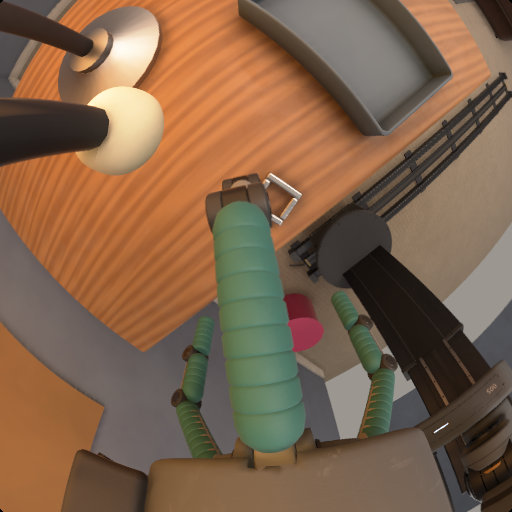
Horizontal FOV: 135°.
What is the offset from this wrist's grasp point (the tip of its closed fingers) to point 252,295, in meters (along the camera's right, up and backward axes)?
(-0.008, 0.010, 0.131)

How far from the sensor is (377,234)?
96.7 centimetres

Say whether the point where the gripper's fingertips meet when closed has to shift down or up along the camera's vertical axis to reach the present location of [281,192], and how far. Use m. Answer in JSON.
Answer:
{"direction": "up", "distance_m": 0.105}

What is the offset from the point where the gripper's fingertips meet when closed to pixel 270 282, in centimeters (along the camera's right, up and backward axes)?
(-0.4, 1.2, 12.8)

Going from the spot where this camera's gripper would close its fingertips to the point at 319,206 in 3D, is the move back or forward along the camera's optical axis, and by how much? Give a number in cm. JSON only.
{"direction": "forward", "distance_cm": 12.3}

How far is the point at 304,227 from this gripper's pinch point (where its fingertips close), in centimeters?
16.4

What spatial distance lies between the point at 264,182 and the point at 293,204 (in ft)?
0.16

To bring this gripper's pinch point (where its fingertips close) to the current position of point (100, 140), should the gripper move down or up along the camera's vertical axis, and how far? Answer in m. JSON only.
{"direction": "up", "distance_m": 0.066}

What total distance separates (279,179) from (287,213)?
1.87 inches

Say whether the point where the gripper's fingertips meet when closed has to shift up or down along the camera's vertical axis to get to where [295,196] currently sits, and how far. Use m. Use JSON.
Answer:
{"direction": "up", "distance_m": 0.097}

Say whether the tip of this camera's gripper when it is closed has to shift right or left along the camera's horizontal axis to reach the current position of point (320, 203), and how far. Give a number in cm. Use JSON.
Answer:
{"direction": "right", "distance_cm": 8.5}

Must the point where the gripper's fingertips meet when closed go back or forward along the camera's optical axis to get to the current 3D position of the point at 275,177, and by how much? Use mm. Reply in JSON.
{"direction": "forward", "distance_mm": 89}

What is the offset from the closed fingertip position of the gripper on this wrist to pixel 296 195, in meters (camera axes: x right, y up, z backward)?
(0.046, 0.098, -0.100)

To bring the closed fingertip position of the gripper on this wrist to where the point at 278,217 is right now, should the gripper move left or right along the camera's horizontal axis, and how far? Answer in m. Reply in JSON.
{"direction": "right", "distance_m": 0.023}

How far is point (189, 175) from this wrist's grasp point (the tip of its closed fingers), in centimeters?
18.7

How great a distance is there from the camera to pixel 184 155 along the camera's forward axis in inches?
10.14

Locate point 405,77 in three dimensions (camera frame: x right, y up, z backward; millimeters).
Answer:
(230, 274, -194)

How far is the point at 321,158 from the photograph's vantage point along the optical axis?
0.27 m

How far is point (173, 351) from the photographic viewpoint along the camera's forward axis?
803 millimetres
